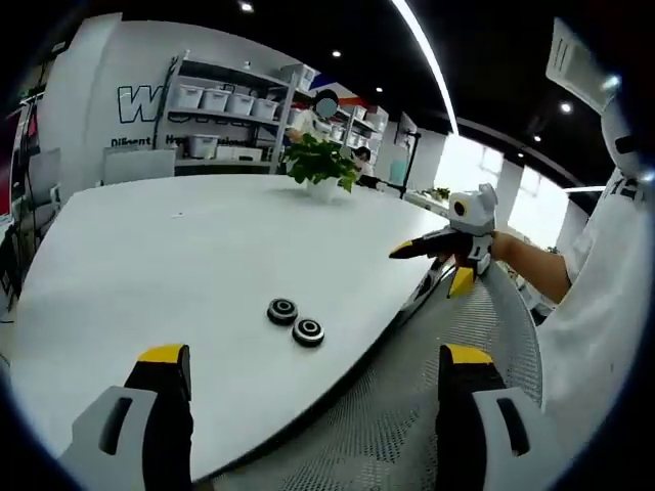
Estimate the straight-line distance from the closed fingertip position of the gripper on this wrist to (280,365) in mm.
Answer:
98

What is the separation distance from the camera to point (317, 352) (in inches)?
8.19

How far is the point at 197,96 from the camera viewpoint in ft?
3.16

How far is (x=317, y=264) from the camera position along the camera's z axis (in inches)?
14.57

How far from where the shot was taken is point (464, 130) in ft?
12.23

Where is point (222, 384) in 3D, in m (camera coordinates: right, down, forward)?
(-0.089, 0.119, 0.150)

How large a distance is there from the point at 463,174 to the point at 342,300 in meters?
5.16

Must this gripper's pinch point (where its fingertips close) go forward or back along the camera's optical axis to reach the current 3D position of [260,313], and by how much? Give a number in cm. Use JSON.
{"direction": "forward", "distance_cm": 12.7}

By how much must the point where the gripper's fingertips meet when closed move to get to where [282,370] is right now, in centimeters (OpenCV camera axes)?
(-4.1, 5.6, 6.4)

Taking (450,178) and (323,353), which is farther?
(450,178)

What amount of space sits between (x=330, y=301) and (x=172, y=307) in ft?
0.68

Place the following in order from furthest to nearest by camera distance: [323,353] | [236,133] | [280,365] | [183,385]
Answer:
[236,133], [323,353], [280,365], [183,385]

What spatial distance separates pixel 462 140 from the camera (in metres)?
3.85

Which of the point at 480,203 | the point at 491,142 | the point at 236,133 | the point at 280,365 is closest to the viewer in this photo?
the point at 280,365

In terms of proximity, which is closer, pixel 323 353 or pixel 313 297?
pixel 323 353

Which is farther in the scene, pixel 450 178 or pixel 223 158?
pixel 450 178

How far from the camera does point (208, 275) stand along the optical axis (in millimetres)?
280

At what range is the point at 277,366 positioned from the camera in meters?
0.18

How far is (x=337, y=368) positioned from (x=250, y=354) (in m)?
0.09

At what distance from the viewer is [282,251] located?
38.7 cm

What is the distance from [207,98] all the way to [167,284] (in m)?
1.41

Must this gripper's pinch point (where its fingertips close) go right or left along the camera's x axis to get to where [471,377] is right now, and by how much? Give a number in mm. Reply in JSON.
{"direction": "right", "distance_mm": 58}

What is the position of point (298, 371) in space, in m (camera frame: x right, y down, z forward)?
(-0.023, 0.116, 0.182)

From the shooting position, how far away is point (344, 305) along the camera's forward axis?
0.29 metres

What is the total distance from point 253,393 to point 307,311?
129 mm

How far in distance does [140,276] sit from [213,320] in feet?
0.50

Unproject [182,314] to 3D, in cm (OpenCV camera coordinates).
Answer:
(-16.3, 7.5, 20.6)
